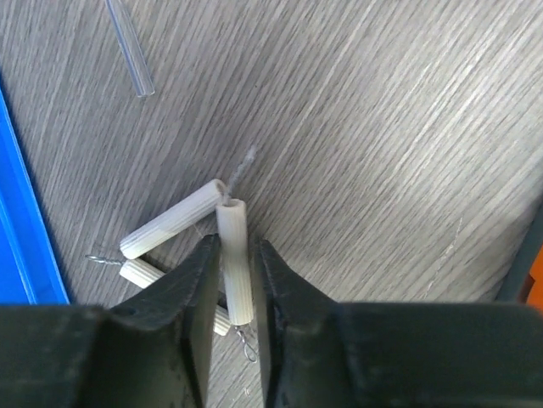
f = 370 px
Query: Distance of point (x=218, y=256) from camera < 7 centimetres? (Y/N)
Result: N.
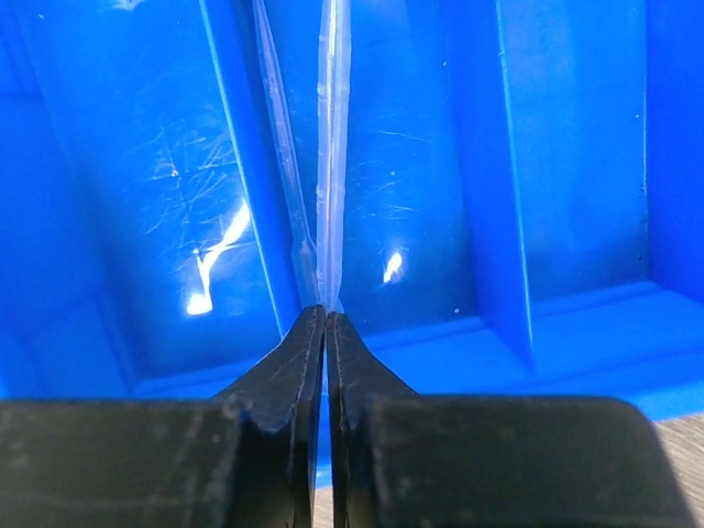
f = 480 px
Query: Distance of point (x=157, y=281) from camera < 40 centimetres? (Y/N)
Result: Y.
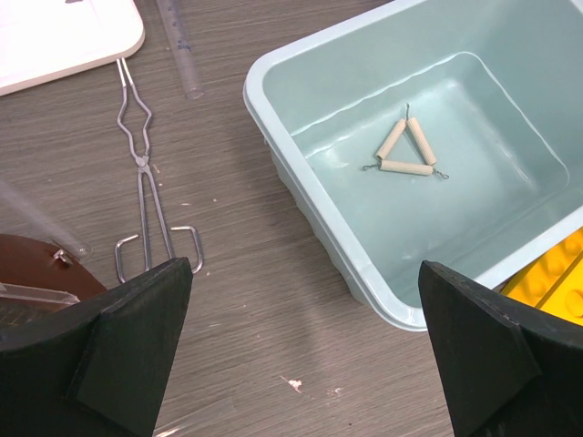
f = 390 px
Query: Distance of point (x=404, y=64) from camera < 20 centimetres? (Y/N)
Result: N.
